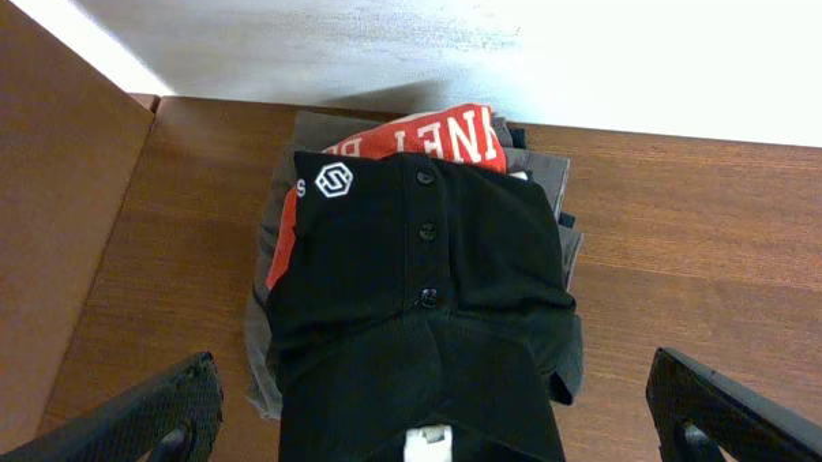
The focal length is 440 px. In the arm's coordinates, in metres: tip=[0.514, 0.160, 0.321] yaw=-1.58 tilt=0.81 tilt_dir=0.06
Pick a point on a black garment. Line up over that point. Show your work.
Black garment: pixel (419, 304)
Spot straight below the gripper: (458, 376)
Gap right in the picture ≈ -0.022 m
Gap up in the picture ≈ 0.041 m
Picture right, in the arm's axes = (cos(yaw), sin(yaw)) = (cos(-1.58), sin(-1.58)) = (-0.009, -1.000)
Picture up, in the arm's axes = (-sin(yaw), cos(yaw)) = (1.000, -0.009)
Move = gap right × picture right + gap up × picture up = -0.022 × (-0.009, -1.000) + 0.041 × (1.000, -0.009) = (0.041, 0.022) m
Target = tip + move = (0.514, 0.160) + (0.041, 0.022) = (0.555, 0.182) m
Distance to move = √(0.041² + 0.022²) = 0.047 m
Lined up before the move (within 0.02 m)? 0.047 ≥ 0.02, so no
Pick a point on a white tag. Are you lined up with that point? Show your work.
White tag: pixel (428, 439)
Spot straight below the gripper: (458, 376)
Gap right in the picture ≈ -0.020 m
Gap up in the picture ≈ -0.037 m
Picture right, in the arm's axes = (cos(yaw), sin(yaw)) = (cos(-1.58), sin(-1.58)) = (-0.009, -1.000)
Picture up, in the arm's axes = (-sin(yaw), cos(yaw)) = (1.000, -0.009)
Move = gap right × picture right + gap up × picture up = -0.020 × (-0.009, -1.000) + (-0.037) × (1.000, -0.009) = (-0.037, 0.020) m
Target = tip + move = (0.514, 0.160) + (-0.037, 0.020) = (0.477, 0.180) m
Distance to move = √((-0.037)² + 0.020²) = 0.042 m
Lined up (within 0.02 m)? 0.042 ≥ 0.02, so no
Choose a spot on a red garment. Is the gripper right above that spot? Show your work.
Red garment: pixel (453, 135)
Spot straight below the gripper: (458, 376)
Gap right in the picture ≈ -0.003 m
Gap up in the picture ≈ 0.177 m
Picture right, in the arm's axes = (cos(yaw), sin(yaw)) = (cos(-1.58), sin(-1.58)) = (-0.009, -1.000)
Picture up, in the arm's axes = (-sin(yaw), cos(yaw)) = (1.000, -0.009)
Move = gap right × picture right + gap up × picture up = -0.003 × (-0.009, -1.000) + 0.177 × (1.000, -0.009) = (0.177, 0.001) m
Target = tip + move = (0.514, 0.160) + (0.177, 0.001) = (0.691, 0.161) m
Distance to move = √(0.177² + 0.001²) = 0.177 m
Lined up (within 0.02 m)? 0.177 ≥ 0.02, so no
